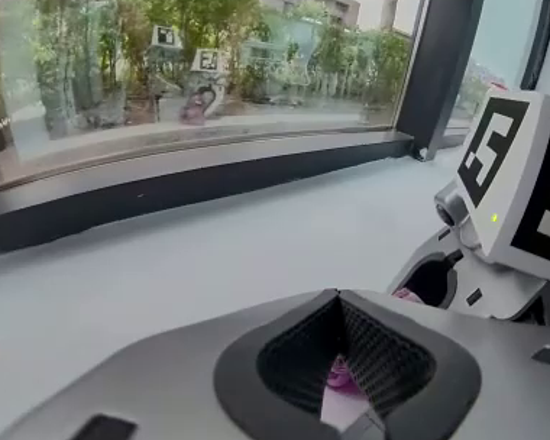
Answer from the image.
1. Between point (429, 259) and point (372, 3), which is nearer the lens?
point (429, 259)
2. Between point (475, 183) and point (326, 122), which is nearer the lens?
point (475, 183)
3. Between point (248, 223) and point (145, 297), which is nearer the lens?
point (145, 297)
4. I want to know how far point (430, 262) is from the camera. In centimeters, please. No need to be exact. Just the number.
13
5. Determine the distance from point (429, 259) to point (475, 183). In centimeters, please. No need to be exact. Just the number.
8
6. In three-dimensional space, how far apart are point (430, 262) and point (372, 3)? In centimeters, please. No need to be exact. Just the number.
51
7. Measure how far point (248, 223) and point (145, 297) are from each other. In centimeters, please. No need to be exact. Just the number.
14
